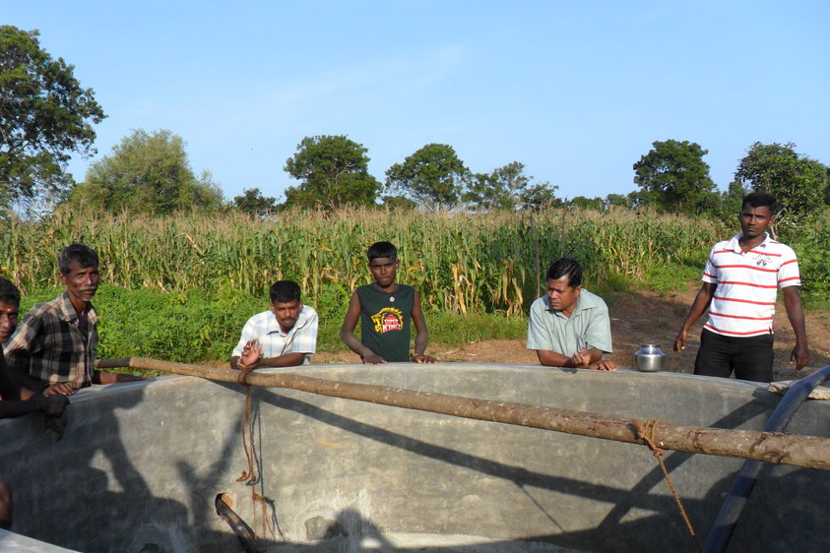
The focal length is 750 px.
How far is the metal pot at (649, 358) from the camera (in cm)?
381.6
